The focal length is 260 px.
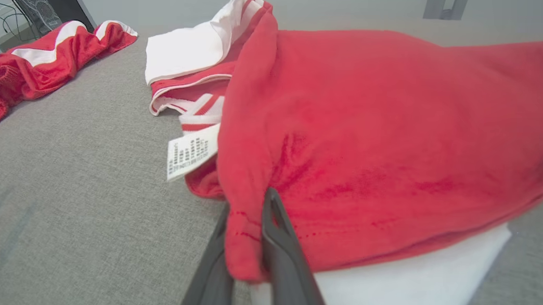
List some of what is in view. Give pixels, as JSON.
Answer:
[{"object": "pinched cloth", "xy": [243, 246]}]

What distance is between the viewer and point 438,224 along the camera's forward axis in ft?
0.397

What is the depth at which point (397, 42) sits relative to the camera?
0.196 meters

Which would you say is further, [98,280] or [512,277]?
[98,280]

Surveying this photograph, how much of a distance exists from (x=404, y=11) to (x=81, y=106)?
59.5 cm

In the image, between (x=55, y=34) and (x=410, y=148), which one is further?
(x=55, y=34)

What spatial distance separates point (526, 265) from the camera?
10.4cm

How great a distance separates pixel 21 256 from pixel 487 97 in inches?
12.54

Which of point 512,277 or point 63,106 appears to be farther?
point 63,106

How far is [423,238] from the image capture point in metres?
0.117

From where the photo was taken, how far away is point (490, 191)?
13.1 cm

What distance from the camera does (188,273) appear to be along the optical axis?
4.97 inches

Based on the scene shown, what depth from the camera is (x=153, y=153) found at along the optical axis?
7.49 inches

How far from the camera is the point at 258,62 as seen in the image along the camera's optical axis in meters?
0.172

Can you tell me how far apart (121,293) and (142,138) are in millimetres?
120

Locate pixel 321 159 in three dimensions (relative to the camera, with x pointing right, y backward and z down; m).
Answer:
(0.026, -0.137, 0.004)

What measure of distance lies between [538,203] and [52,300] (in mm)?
263

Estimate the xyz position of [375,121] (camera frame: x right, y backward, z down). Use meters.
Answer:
(0.058, -0.150, -0.017)
